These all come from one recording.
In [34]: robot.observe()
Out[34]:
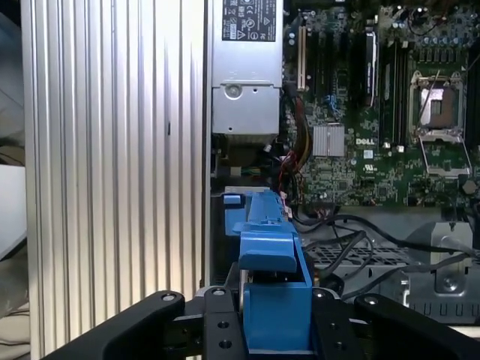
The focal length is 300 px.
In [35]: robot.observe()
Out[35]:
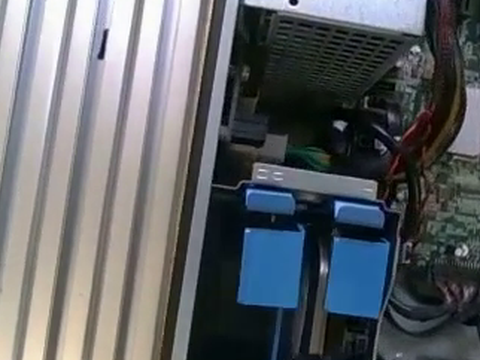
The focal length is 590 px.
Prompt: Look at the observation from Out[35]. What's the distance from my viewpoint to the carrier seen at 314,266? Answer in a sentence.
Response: The distance between the lens and the carrier seen at 314,266 is 8.3 inches.

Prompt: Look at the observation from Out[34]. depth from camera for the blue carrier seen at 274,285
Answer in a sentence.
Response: The photo places the blue carrier seen at 274,285 at a depth of 4.0 inches.

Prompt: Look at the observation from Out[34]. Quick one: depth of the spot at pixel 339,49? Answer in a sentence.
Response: The spot at pixel 339,49 lies at roughly 16.4 inches from the camera.

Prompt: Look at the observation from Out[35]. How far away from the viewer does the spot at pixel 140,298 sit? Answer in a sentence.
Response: Measured from the camera, the spot at pixel 140,298 is 14.3 inches away.

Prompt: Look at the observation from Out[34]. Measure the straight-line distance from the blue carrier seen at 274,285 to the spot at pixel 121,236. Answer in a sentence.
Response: The blue carrier seen at 274,285 and the spot at pixel 121,236 are 15.6 inches apart.

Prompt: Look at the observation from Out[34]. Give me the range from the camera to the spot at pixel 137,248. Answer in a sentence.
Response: Seen from the camera, the spot at pixel 137,248 lies at a depth of 17.6 inches.

